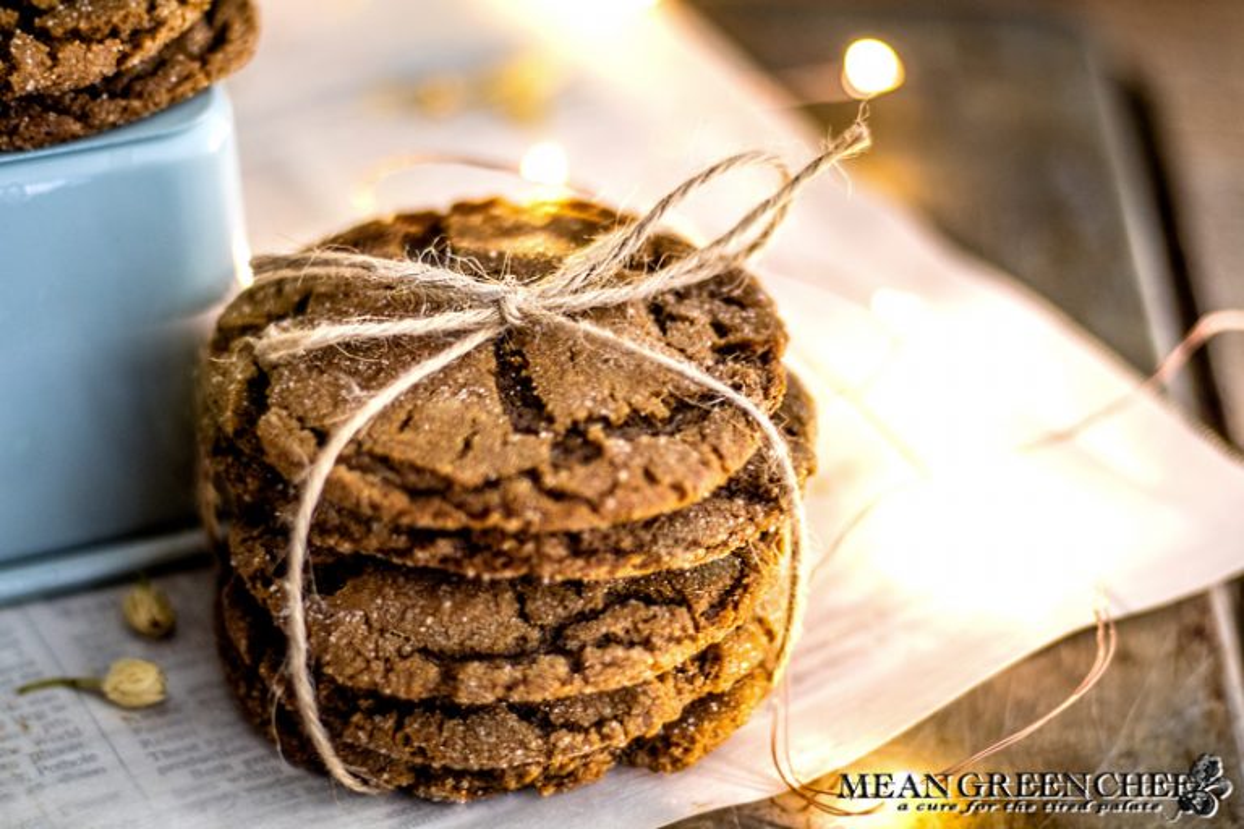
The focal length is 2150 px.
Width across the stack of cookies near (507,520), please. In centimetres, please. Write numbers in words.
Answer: Eight centimetres
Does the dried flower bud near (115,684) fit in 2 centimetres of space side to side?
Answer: Yes
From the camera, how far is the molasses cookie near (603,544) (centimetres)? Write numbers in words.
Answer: Twenty-eight centimetres
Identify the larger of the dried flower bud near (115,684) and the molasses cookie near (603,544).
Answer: The molasses cookie
